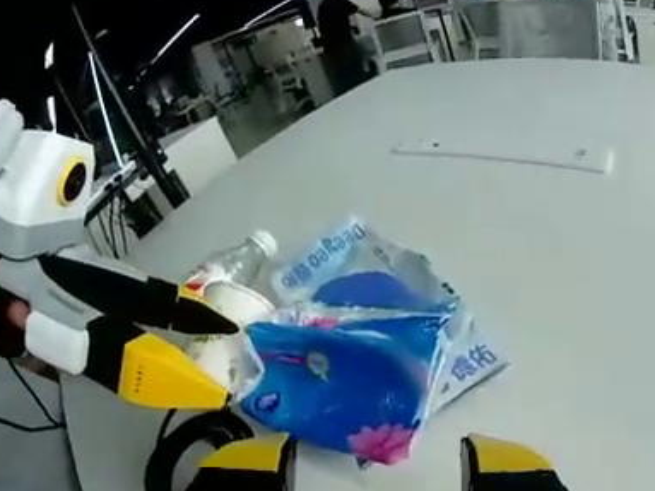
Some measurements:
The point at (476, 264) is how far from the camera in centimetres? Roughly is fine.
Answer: 27 centimeters
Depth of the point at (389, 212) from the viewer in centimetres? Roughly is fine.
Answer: 38 centimeters
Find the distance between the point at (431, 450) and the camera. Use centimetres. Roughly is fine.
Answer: 17 centimeters
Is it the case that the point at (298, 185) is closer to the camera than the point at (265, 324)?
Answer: no
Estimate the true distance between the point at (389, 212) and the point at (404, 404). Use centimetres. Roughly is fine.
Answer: 25 centimeters
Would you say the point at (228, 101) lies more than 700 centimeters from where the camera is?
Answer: no
